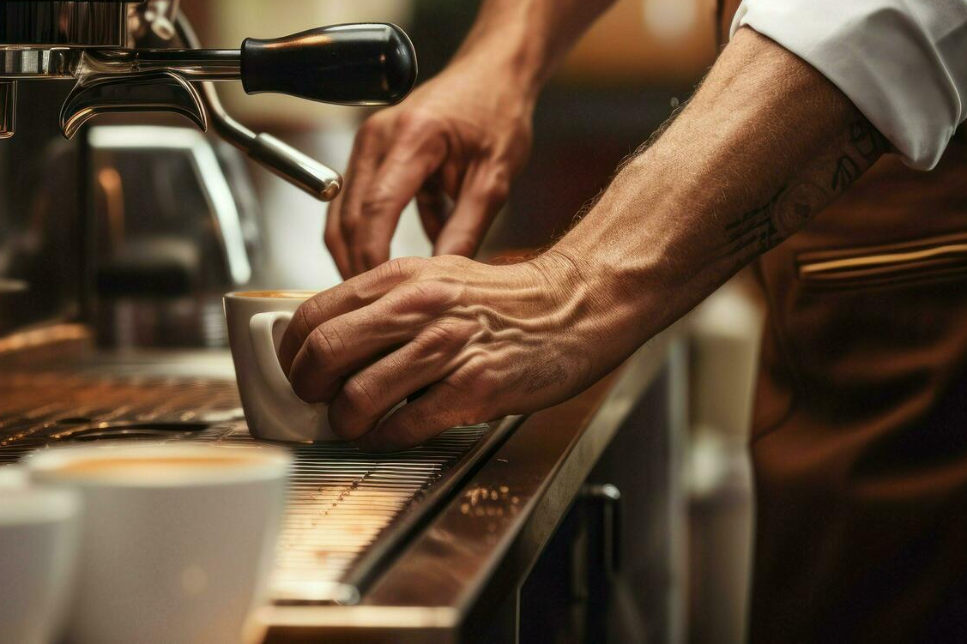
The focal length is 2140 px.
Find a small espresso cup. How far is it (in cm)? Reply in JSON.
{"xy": [265, 368], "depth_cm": 103.6}
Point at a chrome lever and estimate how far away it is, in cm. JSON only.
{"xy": [200, 113], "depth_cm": 102.3}
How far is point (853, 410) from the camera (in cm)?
125.3
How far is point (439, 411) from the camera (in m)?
0.98
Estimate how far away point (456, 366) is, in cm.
97.3
